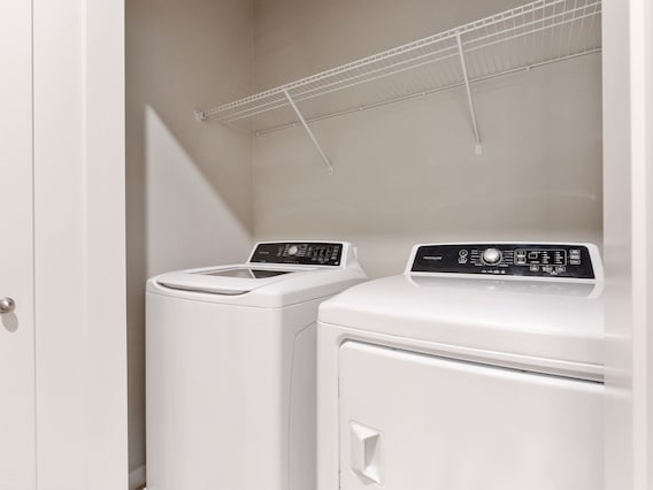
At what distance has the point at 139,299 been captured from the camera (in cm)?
161

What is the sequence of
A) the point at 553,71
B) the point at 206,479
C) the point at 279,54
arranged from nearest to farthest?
1. the point at 206,479
2. the point at 553,71
3. the point at 279,54

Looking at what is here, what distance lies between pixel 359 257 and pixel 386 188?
389 mm

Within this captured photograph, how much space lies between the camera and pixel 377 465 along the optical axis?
0.86 meters

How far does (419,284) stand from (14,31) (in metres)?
1.40

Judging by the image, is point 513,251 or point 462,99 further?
point 462,99

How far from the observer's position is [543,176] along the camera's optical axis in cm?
150

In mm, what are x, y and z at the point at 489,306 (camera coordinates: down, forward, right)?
(139, 825, 365)

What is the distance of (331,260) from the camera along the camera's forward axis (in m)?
1.62

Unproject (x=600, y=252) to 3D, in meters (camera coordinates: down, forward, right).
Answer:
(0.03, 1.41, 1.04)

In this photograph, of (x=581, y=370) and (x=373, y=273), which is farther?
(x=373, y=273)

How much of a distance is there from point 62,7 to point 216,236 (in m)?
1.18

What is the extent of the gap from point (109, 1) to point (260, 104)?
0.96m

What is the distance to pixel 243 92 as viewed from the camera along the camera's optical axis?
2.20 meters

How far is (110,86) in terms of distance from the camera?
1186 mm

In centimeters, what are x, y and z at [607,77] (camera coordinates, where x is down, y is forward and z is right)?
(-20, 44, 33)

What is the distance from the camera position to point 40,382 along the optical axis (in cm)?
105

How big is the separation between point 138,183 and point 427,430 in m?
1.52

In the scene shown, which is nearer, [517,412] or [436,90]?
[517,412]

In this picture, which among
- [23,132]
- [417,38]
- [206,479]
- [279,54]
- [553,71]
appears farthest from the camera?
[279,54]

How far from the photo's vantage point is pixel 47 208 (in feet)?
3.45

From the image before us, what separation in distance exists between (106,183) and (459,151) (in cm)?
145

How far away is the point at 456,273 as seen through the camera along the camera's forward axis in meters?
1.38
